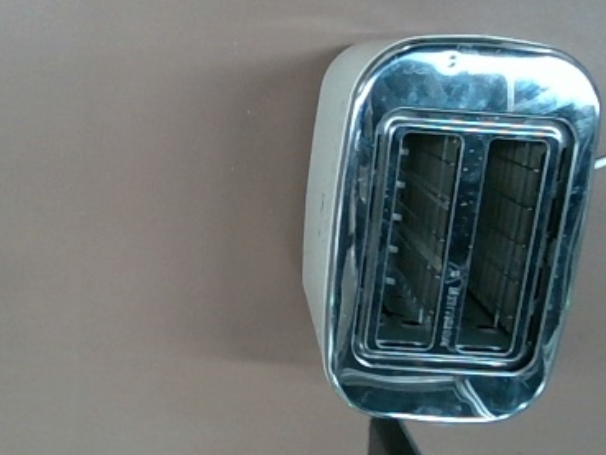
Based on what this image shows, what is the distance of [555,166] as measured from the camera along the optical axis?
402mm

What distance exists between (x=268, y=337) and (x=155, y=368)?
0.373 feet

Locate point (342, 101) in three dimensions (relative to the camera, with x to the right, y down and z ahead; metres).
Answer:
(0.024, -0.082, 0.413)

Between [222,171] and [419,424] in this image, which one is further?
[419,424]

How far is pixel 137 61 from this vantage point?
1.729ft

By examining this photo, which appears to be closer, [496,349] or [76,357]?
[496,349]

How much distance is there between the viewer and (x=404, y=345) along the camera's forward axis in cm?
42.9

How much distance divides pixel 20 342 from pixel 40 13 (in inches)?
12.00

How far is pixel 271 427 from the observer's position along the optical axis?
0.64 metres

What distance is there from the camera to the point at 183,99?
1.771 ft

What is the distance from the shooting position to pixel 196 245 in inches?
22.71

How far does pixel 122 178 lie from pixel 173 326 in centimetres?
14.9

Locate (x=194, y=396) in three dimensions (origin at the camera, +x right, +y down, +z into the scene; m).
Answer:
(-0.107, 0.165, 0.618)

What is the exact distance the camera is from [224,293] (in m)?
0.59

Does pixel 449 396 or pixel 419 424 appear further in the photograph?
pixel 419 424

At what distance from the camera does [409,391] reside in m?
0.43

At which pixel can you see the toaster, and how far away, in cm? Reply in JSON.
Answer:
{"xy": [455, 230], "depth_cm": 40.7}

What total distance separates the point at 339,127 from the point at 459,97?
7.7 centimetres
